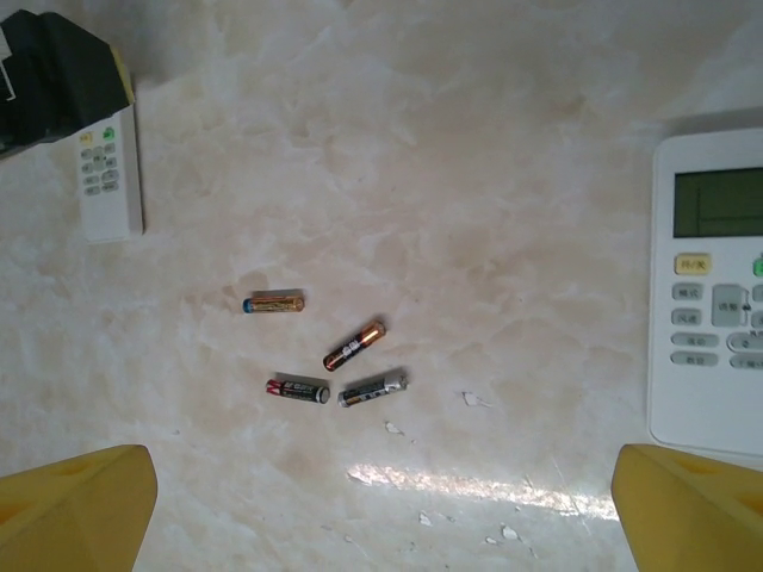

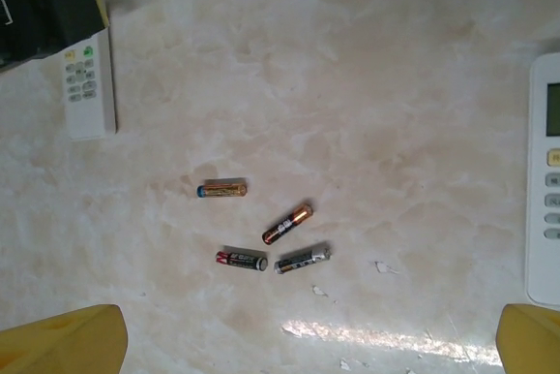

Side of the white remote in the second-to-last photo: left.
